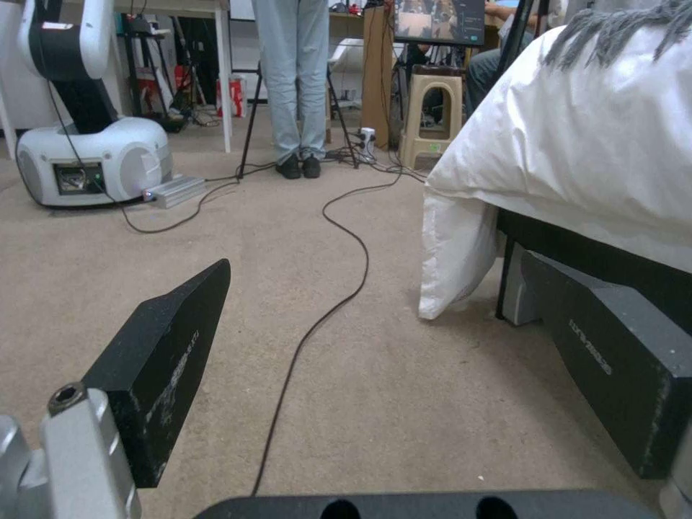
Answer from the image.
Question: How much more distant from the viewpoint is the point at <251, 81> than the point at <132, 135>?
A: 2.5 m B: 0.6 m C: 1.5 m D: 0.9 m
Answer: A

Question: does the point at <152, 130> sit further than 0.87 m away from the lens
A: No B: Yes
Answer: B

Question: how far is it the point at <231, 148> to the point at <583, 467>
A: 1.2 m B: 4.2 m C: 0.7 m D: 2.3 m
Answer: D

